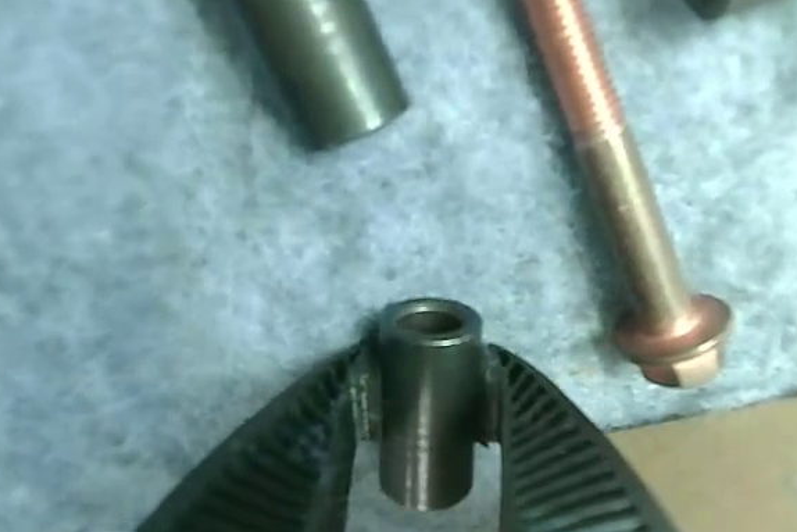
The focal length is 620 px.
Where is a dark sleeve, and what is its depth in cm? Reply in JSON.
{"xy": [429, 399], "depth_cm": 10.2}
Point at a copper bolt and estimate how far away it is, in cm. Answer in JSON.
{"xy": [622, 189], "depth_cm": 9.8}
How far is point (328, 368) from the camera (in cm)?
10.6
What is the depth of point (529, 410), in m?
0.100
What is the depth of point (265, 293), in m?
0.110
